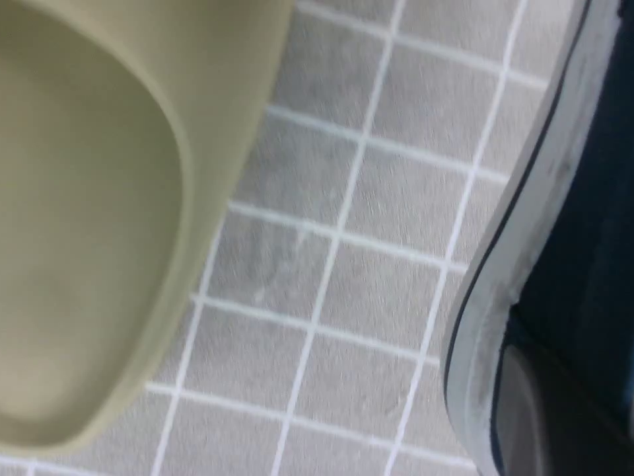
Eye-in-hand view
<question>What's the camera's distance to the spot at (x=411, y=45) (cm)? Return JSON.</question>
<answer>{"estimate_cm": 24.1}</answer>
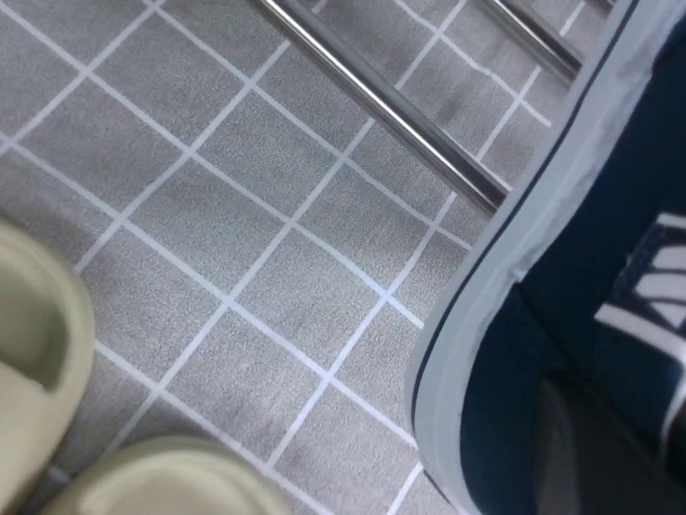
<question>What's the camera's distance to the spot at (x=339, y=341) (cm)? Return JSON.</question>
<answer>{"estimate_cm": 25.2}</answer>
